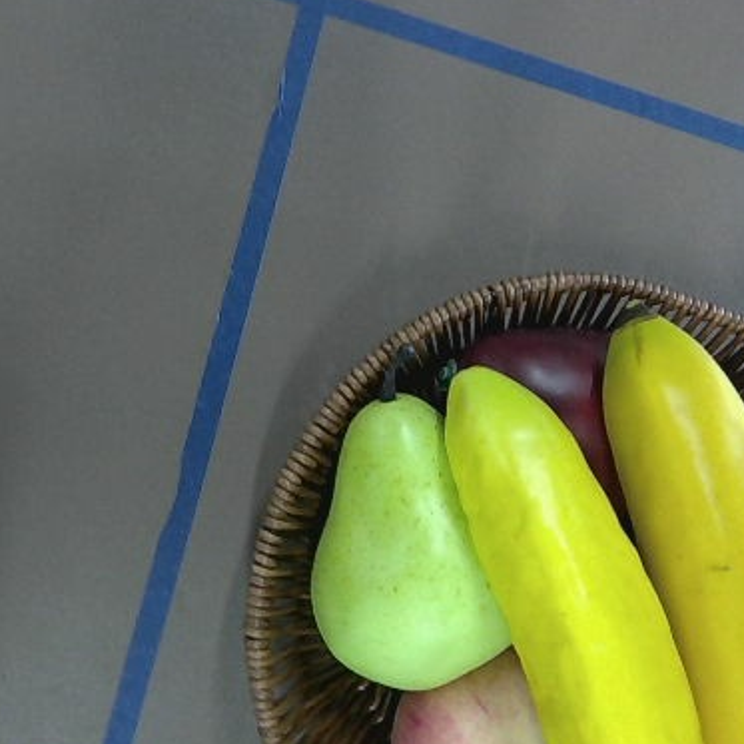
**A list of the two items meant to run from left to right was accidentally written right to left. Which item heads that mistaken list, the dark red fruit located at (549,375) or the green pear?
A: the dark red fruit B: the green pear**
A

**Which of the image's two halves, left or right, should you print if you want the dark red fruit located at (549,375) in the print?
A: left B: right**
B

